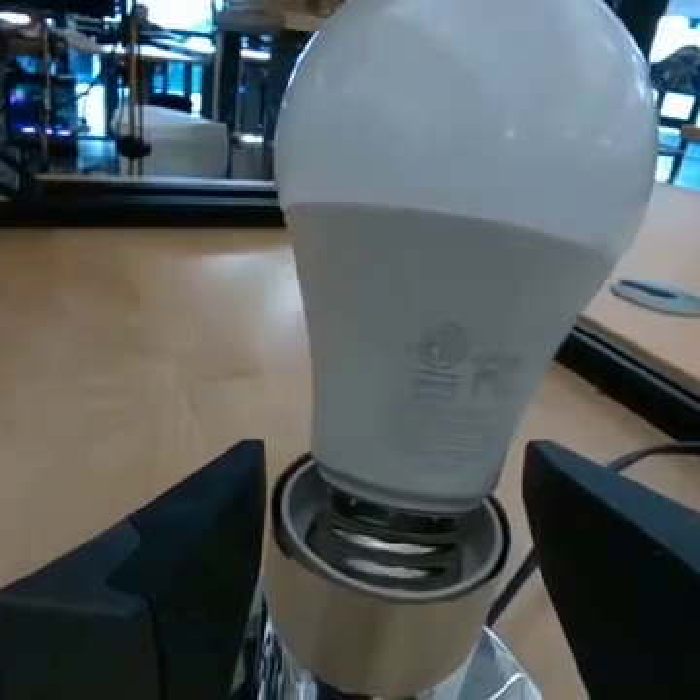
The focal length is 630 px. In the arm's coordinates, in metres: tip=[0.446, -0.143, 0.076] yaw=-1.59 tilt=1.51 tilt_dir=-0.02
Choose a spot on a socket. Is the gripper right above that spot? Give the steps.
Socket: pixel (376, 582)
Spot straight below the gripper: below the image
Offset right in the image: about -0.003 m
Offset up in the image: about -0.020 m (measured parallel to the ground, though from here the point appears above the landing spot)
Image right, in the arm's axes = (cos(yaw), sin(yaw)) = (cos(-1.59), sin(-1.59)) = (-0.019, -1.000)
Image up, in the arm's axes = (-sin(yaw), cos(yaw)) = (1.000, -0.019)
Move = offset right * image right + offset up * image up = -0.003 * (-0.019, -1.000) + (-0.020) * (1.000, -0.019) = (-0.020, 0.003) m
Target = tip + move = (0.446, -0.143) + (-0.020, 0.003) = (0.426, -0.140) m
Distance to move = sqrt((-0.020)^2 + 0.003^2) = 0.02022 m
Lined up (within 0.02 m)? 0.02022 >= 0.02, so no
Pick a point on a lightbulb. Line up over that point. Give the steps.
Lightbulb: pixel (457, 275)
Spot straight below the gripper: below the image
Offset right in the image: about 0.000 m
Offset up in the image: about -0.017 m (measured parallel to the ground, though from here the point appears above the landing spot)
Image right, in the arm's axes = (cos(yaw), sin(yaw)) = (cos(-1.59), sin(-1.59)) = (-0.019, -1.000)
Image up, in the arm's axes = (-sin(yaw), cos(yaw)) = (1.000, -0.019)
Move = offset right * image right + offset up * image up = 0.000 * (-0.019, -1.000) + (-0.017) * (1.000, -0.019) = (-0.017, 0.000) m
Target = tip + move = (0.446, -0.143) + (-0.017, 0.000) = (0.429, -0.143) m
Distance to move = sqrt((-0.017)^2 + 0.000^2) = 0.017 m
Lined up to begin with (within 0.02 m)? 0.017 < 0.02, so yes
